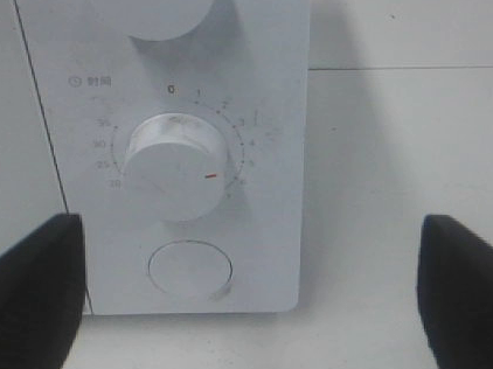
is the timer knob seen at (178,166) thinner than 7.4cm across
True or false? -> True
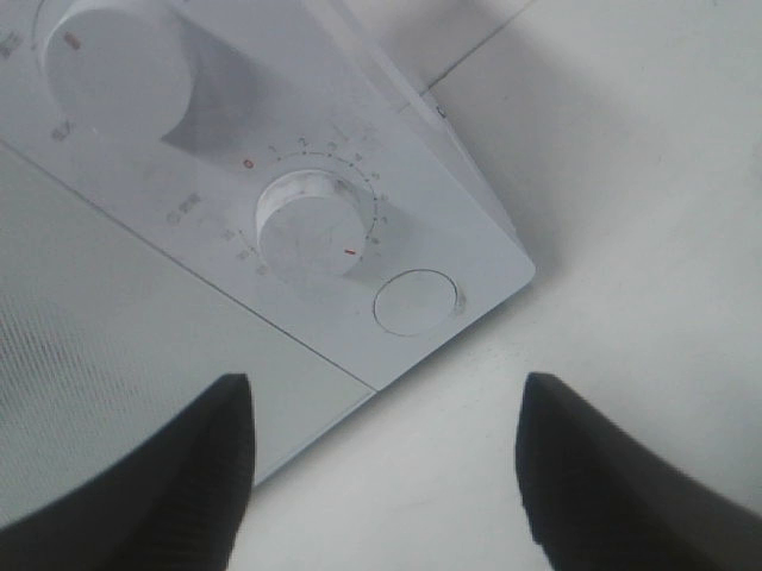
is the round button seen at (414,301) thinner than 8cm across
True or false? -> True
